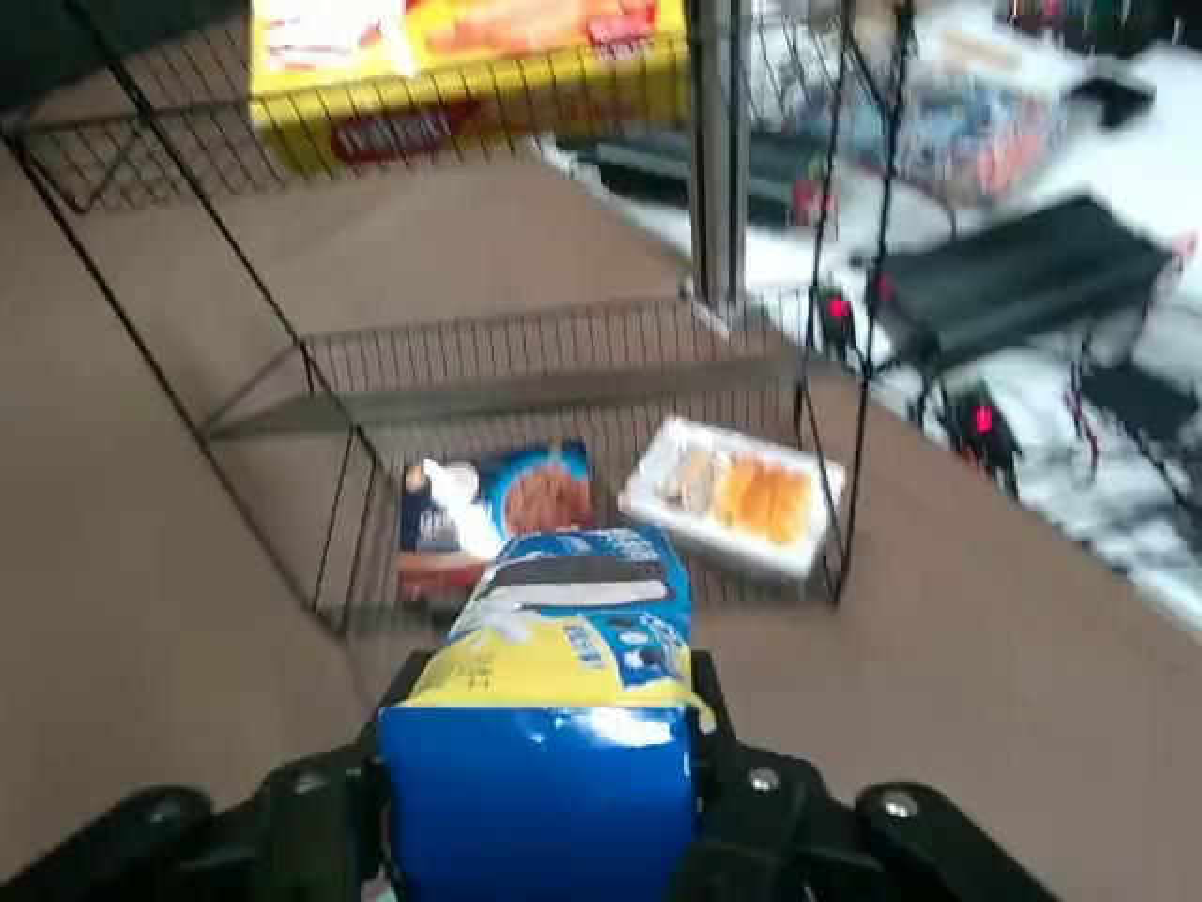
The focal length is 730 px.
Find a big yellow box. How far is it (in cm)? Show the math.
Pixel: (357, 79)
Edge pixels: (250, 86), (688, 86)
Size in the image = 688 − 250 = 438 px
Actual size ≈ 19.5 cm
Distance from the camera = focal length × actual size ÷ size in the image = 730 × 19.5 ÷ 438 = 32.5 cm
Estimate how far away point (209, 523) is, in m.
0.685
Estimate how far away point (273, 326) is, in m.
0.840
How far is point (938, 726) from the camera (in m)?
0.502
